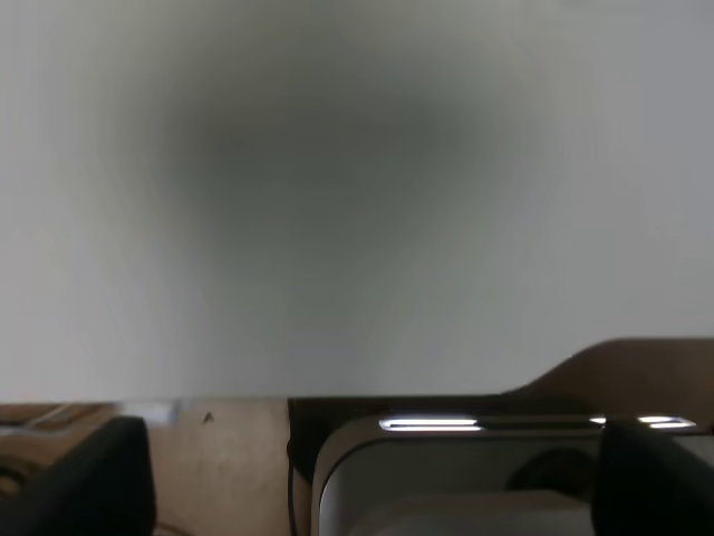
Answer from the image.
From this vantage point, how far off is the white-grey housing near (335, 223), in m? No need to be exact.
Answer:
roughly 0.27 m
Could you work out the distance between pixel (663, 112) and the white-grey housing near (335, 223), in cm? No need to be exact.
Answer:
roughly 15 cm
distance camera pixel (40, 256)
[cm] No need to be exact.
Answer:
roughly 26 cm
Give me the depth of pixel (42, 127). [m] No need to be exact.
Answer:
roughly 0.26 m
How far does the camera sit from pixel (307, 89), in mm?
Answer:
roughly 268 mm
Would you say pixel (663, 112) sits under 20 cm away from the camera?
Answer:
nope
